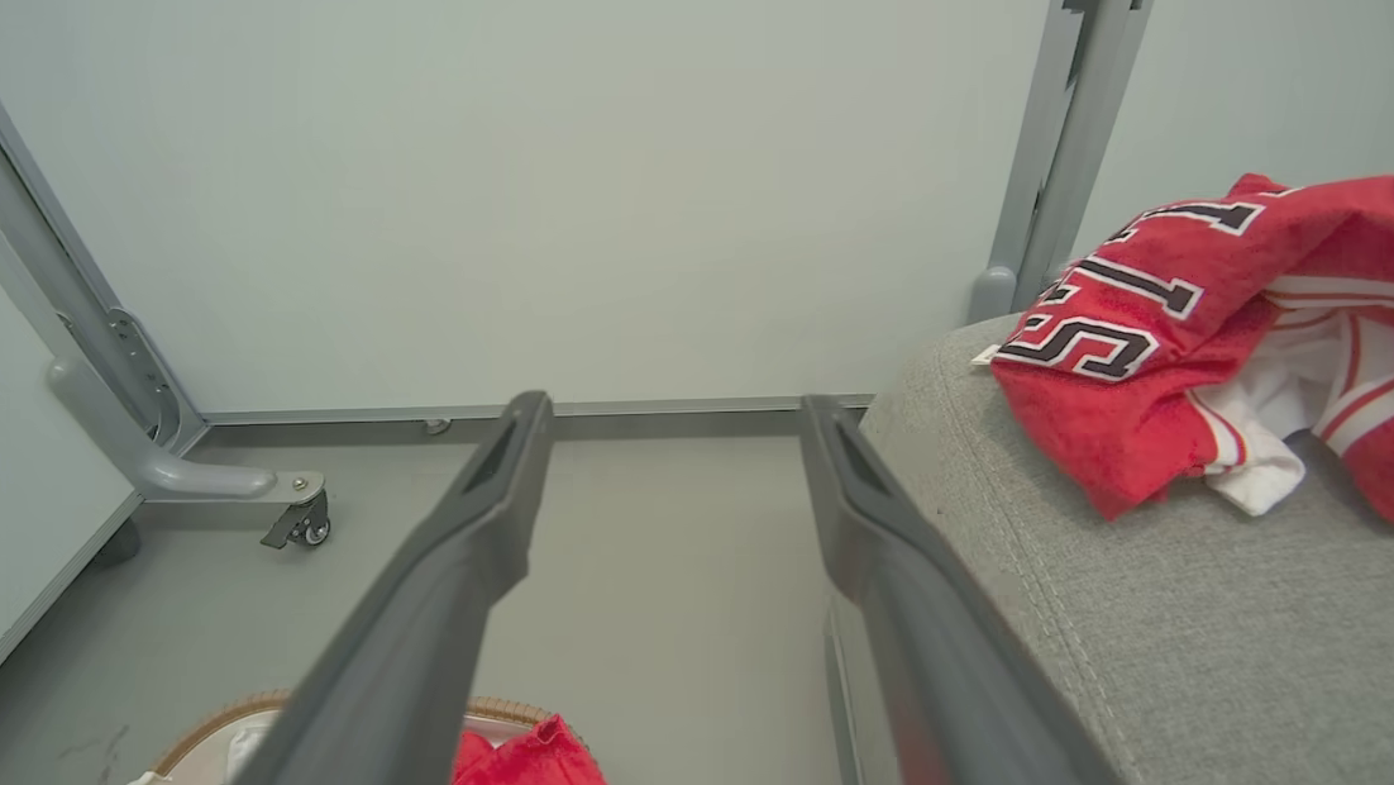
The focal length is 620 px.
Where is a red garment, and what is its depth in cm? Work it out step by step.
Location: (1246, 326)
Edge pixels: (1227, 495), (1229, 192)
Apparent size = √((1229 − 1227)² + (495 − 192)²) = 303 px
Real size ≈ 11.0 cm
Distance = focal length × real size / apparent size = 620 × 11.0 / 303 = 22.5 cm
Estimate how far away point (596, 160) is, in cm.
57.8
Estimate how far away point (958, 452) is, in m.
0.30
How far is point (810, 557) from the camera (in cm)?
63.3
